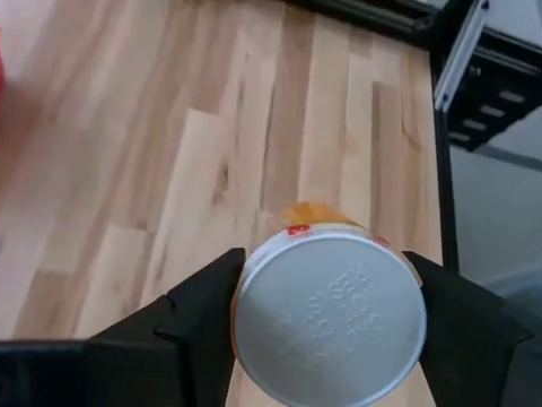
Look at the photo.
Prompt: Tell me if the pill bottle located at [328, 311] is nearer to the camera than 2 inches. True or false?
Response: false

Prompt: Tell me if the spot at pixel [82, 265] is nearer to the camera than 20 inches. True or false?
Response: true

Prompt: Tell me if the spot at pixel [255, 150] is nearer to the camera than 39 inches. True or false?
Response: true

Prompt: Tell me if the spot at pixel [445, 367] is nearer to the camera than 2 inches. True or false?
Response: false

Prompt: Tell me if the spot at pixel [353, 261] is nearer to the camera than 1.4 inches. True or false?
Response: false

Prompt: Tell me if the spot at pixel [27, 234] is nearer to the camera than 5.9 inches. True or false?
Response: false

